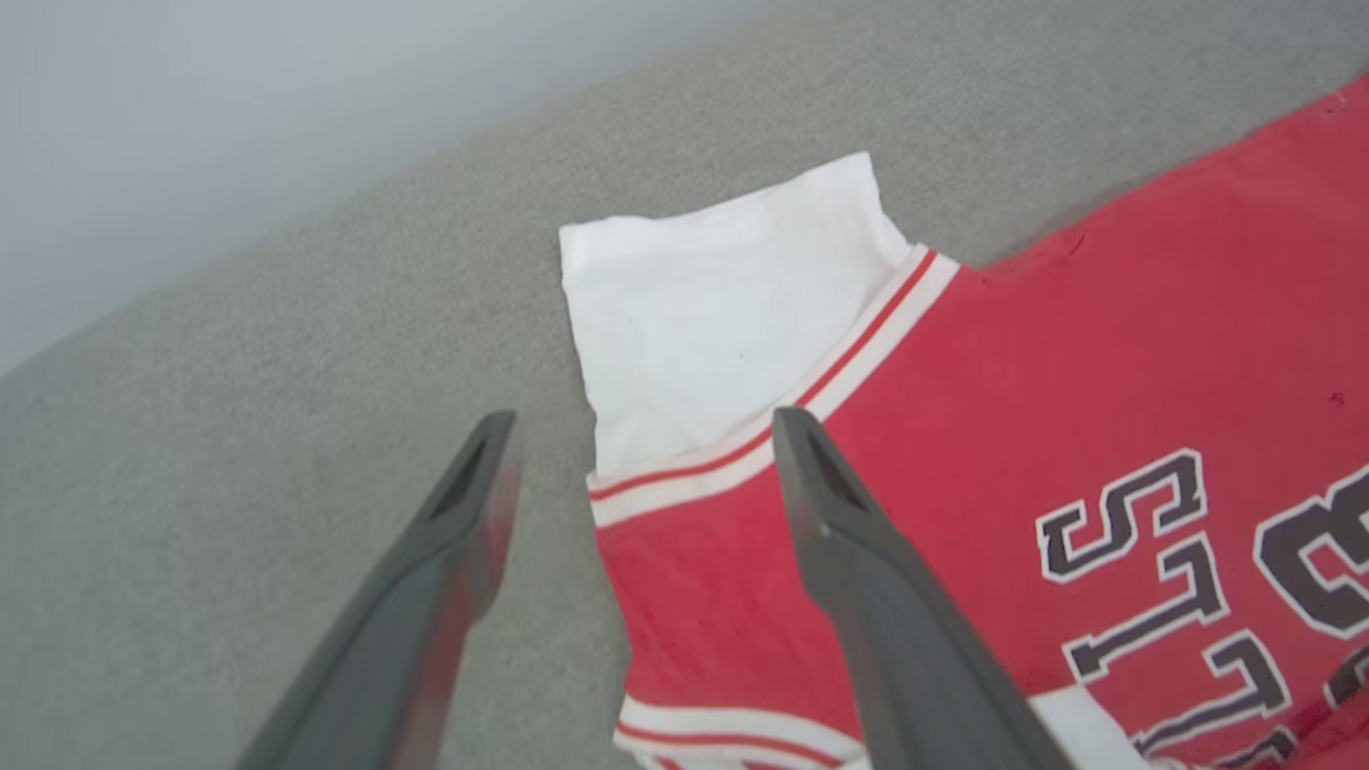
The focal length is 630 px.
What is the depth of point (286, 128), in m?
0.40
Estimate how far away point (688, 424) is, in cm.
25.1
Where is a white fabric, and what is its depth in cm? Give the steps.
Location: (715, 294)
Edges: (578, 352), (889, 275)
Size in pixels = √((889 - 578)² + (352 - 275)²) = 320 px
Physical size ≈ 13.9 cm
Depth = focal length · physical size / size in pixels = 630 · 13.9 / 320 = 27.4 cm
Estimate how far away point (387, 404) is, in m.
0.27
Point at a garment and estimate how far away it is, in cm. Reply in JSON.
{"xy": [1153, 413], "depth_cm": 24.1}
